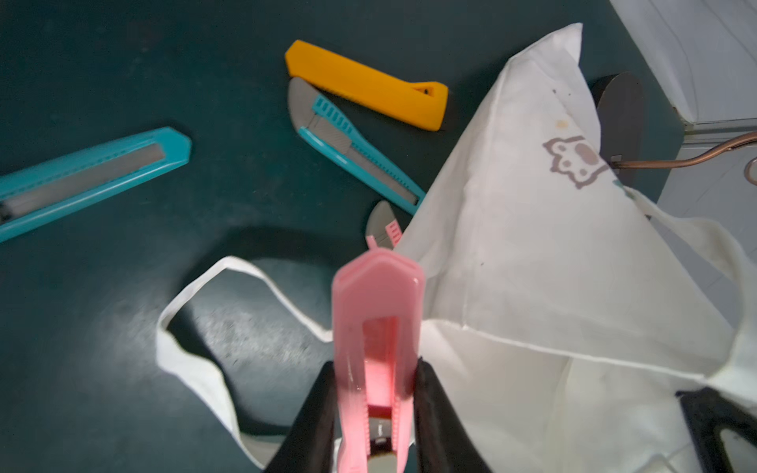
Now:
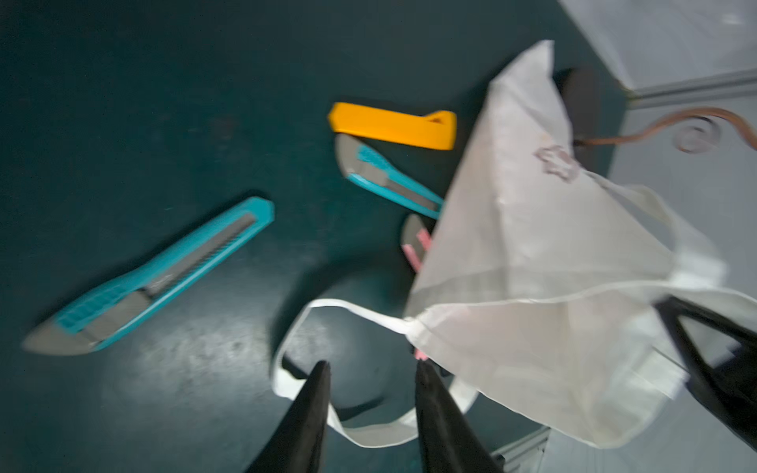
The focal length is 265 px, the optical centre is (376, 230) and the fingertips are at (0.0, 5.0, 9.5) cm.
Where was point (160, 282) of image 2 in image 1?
[25, 201]
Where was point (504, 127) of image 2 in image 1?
[510, 105]
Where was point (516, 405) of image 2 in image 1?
out of view
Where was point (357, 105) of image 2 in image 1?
[323, 49]
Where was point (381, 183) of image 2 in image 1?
[340, 149]
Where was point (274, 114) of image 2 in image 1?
[216, 37]
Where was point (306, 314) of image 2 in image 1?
[212, 275]
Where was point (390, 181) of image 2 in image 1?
[353, 150]
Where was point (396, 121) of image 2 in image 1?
[371, 79]
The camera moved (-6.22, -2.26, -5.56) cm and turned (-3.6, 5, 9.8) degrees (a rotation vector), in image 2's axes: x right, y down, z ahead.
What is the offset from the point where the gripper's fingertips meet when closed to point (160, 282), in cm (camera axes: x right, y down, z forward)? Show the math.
Match in image 1: (25, 201)
Lens distortion: small
With the camera's turn undone = (25, 201) rotated by (3.6, -5, -9.8) degrees = (-49, 250)
Shift in x = -49 - 160 = -209 px
Pixels from centre = -49 - 376 = -425 px
Depth = (focal length * move right - pixels from centre * move ahead) / shift = (265 * (-6.22) - (-425) * (-5.56)) / (-209) = (-1648.3 - 2363) / (-209) = -4011.3 / (-209) = 19.2 cm
Right of the camera ≈ -15.7 cm
Down from the camera ≈ 3.5 cm
From the fingertips = (right, down, depth) - fingertips = (-15.7, 3.5, 19.2) - (0.0, 5.0, 9.5) = (-15.7, -1.5, 9.7) cm
Between the fingers? no
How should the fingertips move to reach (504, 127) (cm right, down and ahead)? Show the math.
Match in image 1: (510, 105)
Lens distortion: small
With the camera's turn undone = (510, 105) rotated by (3.6, -5, -9.8) degrees = (462, 70)
Shift in y = 70 - 127 = -57 px
Pixels from centre = 70 - 230 = -160 px
Depth = (focal length * move down - pixels from centre * move ahead) / shift = (265 * (-2.26) - (-160) * (-5.56)) / (-57) = (-598.9 - 889.6) / (-57) = -1488.5 / (-57) = 26.1 cm
Right of the camera ≈ 12.7 cm
Down from the camera ≈ -9.5 cm
From the fingertips = (right, down, depth) - fingertips = (12.7, -9.5, 26.1) - (0.0, 5.0, 9.5) = (12.7, -14.5, 16.6) cm
Between the fingers? no
